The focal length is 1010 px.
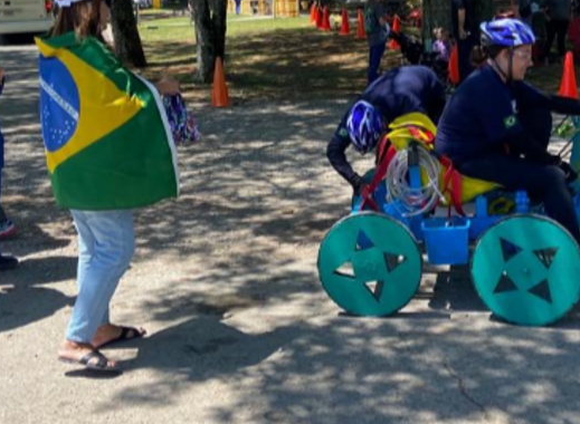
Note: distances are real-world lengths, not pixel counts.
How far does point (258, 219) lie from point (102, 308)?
2.90 m

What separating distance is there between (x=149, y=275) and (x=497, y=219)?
2277 mm

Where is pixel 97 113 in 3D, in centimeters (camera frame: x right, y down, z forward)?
(-87, -45, 464)

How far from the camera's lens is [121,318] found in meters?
5.68

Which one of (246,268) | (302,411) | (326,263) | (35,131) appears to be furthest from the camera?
(35,131)

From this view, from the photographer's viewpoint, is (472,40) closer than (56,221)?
No

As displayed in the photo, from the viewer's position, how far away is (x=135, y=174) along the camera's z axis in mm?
4693

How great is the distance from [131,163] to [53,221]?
3.30m

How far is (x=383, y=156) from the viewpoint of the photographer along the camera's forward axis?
18.2 feet

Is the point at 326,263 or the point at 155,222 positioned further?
the point at 155,222

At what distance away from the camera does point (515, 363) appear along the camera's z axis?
4.77 m

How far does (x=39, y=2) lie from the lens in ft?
93.2

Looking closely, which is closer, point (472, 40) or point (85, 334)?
point (85, 334)

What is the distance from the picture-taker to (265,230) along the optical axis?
24.3ft

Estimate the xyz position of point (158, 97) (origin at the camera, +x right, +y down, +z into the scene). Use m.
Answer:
(-0.61, -0.54, 4.74)

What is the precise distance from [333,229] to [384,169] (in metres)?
0.46

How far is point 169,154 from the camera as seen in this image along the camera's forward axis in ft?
15.6

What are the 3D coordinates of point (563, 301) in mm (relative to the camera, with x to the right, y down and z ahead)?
(1384, 454, 5108)

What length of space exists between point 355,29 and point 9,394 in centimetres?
2223

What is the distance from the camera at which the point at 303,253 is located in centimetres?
675

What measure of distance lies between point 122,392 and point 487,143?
224 cm

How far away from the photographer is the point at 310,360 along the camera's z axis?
495cm

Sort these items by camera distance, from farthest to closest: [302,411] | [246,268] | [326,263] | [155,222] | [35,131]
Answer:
1. [35,131]
2. [155,222]
3. [246,268]
4. [326,263]
5. [302,411]
